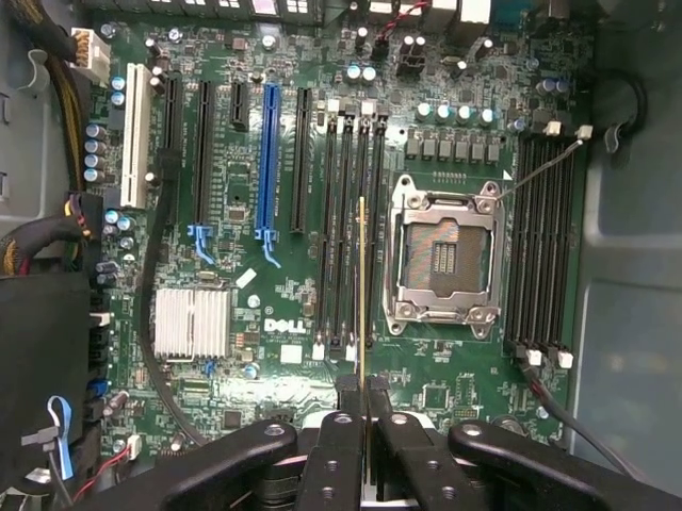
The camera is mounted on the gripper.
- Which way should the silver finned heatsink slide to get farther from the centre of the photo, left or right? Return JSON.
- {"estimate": "left"}
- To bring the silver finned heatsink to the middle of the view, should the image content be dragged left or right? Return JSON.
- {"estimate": "right"}
